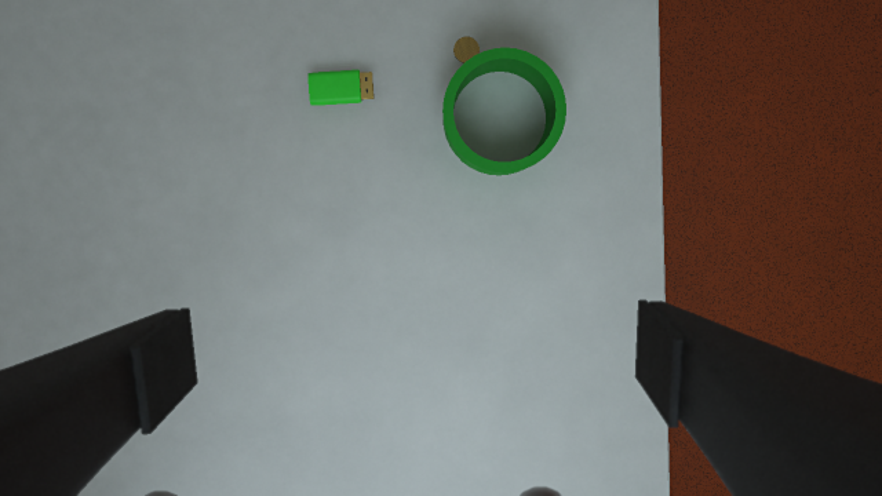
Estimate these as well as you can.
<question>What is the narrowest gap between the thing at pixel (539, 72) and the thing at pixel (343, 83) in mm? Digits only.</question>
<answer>57</answer>
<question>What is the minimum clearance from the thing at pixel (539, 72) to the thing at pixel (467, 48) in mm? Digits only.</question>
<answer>5</answer>
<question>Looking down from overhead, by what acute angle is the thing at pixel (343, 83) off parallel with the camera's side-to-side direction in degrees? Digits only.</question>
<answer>3</answer>
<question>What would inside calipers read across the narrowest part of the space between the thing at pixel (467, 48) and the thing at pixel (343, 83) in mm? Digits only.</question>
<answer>68</answer>
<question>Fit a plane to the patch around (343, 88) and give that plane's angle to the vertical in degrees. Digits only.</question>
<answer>90</answer>
